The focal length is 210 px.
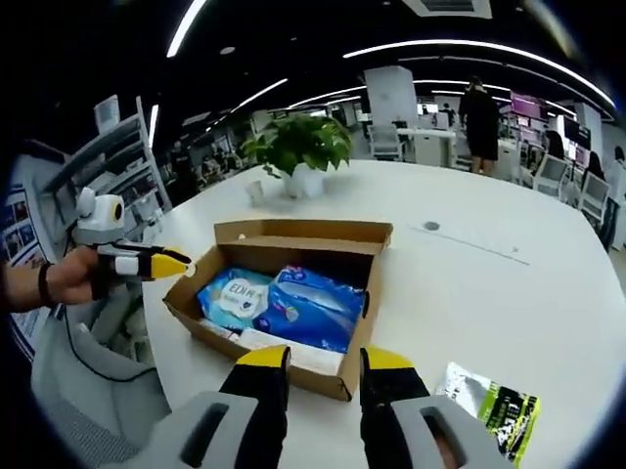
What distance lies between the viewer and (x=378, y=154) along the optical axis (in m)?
2.943

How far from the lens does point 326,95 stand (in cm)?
463.1

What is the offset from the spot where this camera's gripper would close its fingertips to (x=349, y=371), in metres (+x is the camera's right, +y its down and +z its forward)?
(0.012, 0.048, 0.027)

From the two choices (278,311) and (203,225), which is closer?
(278,311)

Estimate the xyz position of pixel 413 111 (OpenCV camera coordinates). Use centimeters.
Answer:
(232.9, -355.8, 402.8)

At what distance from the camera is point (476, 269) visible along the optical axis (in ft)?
0.966

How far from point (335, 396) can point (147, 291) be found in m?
0.574

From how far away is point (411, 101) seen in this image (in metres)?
3.871

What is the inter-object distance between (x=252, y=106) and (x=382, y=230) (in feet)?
21.243

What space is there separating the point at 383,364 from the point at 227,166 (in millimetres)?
5940

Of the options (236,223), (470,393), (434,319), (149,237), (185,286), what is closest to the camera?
(470,393)

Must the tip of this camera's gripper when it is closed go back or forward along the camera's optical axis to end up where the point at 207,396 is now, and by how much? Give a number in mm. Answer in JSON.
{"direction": "back", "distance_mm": 74}

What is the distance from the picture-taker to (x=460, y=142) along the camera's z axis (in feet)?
6.871

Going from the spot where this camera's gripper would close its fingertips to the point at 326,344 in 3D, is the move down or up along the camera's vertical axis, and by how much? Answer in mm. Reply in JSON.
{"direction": "down", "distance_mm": 45}

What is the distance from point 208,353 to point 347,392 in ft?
0.740

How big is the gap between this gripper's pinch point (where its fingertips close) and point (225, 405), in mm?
89

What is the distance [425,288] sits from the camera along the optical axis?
0.959 ft

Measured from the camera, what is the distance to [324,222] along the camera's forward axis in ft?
1.403

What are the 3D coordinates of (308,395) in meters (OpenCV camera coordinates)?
(-0.015, 0.166, 0.197)

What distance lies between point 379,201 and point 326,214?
0.531 feet

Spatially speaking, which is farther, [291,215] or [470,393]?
[291,215]

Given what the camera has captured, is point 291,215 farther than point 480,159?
No

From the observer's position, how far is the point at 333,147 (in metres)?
0.590

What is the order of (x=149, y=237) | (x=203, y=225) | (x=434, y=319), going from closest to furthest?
1. (x=434, y=319)
2. (x=203, y=225)
3. (x=149, y=237)

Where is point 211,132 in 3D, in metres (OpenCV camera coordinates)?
(-3.165, -3.423, 4.625)

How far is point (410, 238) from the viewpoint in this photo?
0.405 metres

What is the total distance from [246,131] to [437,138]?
5140mm
